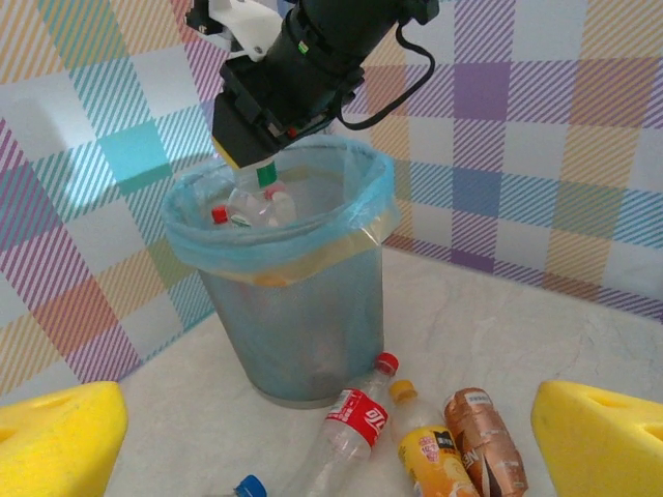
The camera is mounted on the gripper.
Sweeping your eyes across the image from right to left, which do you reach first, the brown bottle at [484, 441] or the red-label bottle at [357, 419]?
the brown bottle
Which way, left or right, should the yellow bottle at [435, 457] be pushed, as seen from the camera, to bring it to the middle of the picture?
left
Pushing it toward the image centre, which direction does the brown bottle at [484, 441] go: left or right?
left
